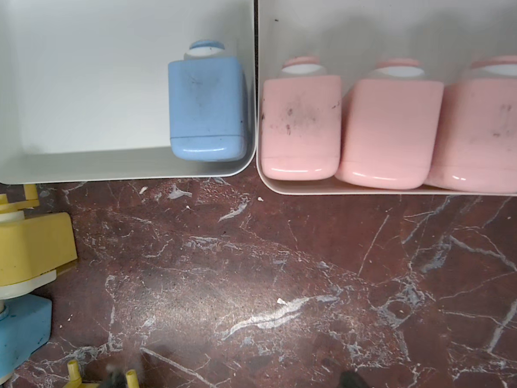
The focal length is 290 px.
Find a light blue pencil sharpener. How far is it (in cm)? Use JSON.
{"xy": [207, 79], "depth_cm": 20.0}
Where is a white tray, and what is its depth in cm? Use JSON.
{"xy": [353, 15], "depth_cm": 24.7}
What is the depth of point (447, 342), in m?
0.278
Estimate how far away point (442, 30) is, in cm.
23.7
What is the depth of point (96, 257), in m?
0.328
